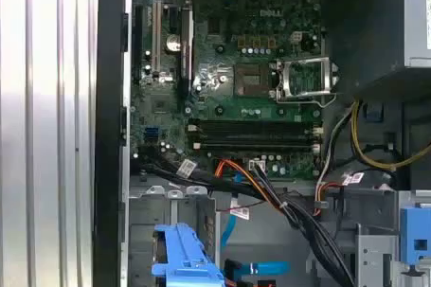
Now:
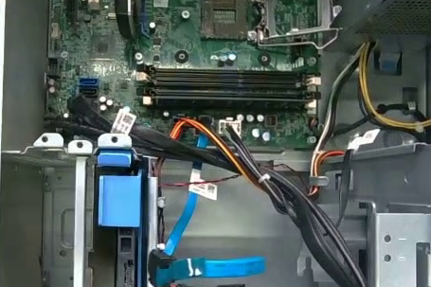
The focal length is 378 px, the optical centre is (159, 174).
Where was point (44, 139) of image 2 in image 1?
[151, 189]
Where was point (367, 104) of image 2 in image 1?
[356, 148]
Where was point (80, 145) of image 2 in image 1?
[174, 193]
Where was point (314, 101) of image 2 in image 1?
[318, 145]
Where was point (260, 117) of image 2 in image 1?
[278, 157]
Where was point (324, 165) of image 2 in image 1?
[325, 193]
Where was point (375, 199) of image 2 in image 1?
[360, 221]
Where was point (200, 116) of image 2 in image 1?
[235, 157]
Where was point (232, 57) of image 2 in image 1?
[257, 111]
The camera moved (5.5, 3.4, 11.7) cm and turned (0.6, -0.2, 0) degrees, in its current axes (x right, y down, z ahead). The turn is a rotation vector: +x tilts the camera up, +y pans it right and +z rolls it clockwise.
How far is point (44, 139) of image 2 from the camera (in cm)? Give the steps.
Match in image 1: (151, 189)
Lens distortion: small
With the camera's turn undone = (151, 189) rotated by (-0.6, 0.2, 0) degrees = (152, 193)
Disparity in x = 152 - 44 = 108 px
Pixels from centre = 152 - 159 = -7 px
Depth = (focal length × move right - pixels from centre × move ahead) / disparity = (378 × 5.5 - (-7) × 11.7) / 108 = (2079 - (-81.9)) / 108 = 2160.9 / 108 = 20.0 cm
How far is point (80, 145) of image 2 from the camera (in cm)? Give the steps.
Match in image 1: (174, 193)
Lens distortion: small
With the camera's turn undone = (174, 193) rotated by (-0.6, 0.2, 0) degrees = (175, 197)
Disparity in x = 175 - 80 = 95 px
Pixels from centre = 175 - 159 = 16 px
Depth = (focal length × move right - pixels from centre × move ahead) / disparity = (378 × 5.5 - 16 × 11.7) / 95 = (2079 - 187.2) / 95 = 1891.8 / 95 = 19.9 cm
